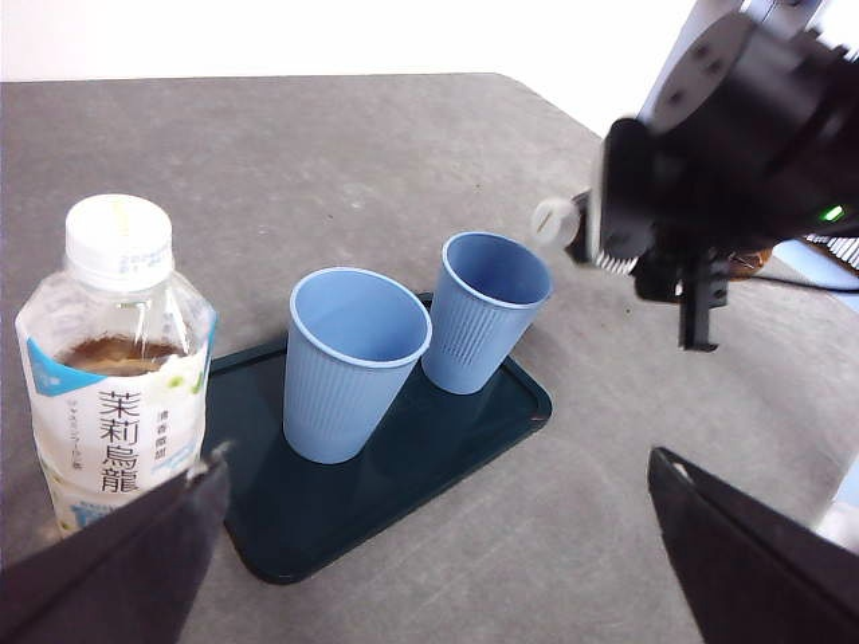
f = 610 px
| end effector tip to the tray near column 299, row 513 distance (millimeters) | 274 |
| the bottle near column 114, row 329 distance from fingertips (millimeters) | 140 |
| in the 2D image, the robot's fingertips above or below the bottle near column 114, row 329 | below |
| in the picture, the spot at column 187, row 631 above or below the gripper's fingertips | below |
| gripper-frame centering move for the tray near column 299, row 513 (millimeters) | left by 85 and down by 166 |
